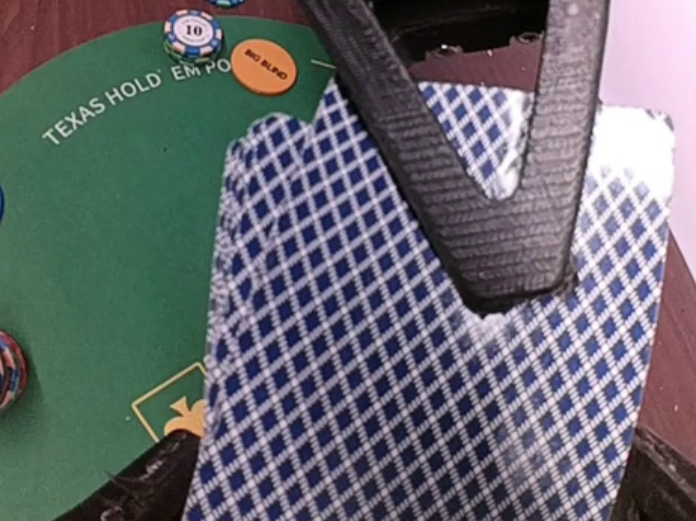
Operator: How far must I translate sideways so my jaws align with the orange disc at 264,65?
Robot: 9.8 cm left
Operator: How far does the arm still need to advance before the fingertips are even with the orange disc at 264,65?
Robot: 28.9 cm
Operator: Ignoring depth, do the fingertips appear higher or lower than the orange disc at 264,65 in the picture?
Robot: lower
